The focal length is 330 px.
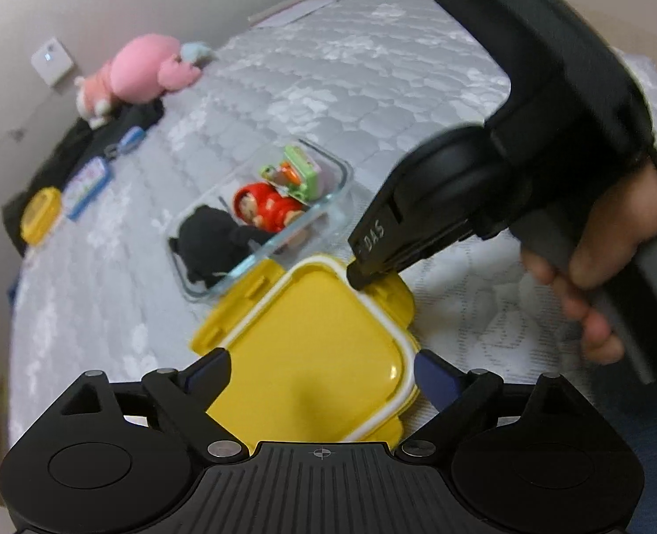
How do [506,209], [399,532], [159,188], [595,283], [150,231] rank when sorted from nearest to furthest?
[399,532], [595,283], [506,209], [150,231], [159,188]

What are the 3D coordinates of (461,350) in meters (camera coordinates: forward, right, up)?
(0.225, 0.099, -0.061)

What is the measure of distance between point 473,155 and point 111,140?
86.6cm

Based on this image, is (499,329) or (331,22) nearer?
(499,329)

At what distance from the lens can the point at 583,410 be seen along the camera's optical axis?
2.51 inches

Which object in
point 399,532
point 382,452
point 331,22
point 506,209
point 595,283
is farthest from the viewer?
point 331,22

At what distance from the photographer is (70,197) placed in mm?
587

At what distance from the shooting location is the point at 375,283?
19.5cm

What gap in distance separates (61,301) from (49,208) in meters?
0.358

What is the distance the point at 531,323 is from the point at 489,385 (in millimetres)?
168

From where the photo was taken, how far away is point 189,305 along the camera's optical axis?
1.101 ft

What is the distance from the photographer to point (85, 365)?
0.339 m

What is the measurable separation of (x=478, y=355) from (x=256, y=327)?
0.163m

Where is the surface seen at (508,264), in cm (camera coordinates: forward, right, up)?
(24.7, 15.0, 0.3)

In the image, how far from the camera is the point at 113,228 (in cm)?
48.9

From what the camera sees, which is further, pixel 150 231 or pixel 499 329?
pixel 150 231

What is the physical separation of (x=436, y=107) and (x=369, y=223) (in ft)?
1.148

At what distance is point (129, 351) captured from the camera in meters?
0.325

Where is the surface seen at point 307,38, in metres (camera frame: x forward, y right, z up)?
(0.710, -0.050, 0.594)

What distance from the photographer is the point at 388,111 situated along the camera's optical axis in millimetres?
413

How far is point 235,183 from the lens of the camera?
42.5cm

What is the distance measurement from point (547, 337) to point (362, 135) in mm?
316

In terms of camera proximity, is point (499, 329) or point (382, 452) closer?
point (382, 452)
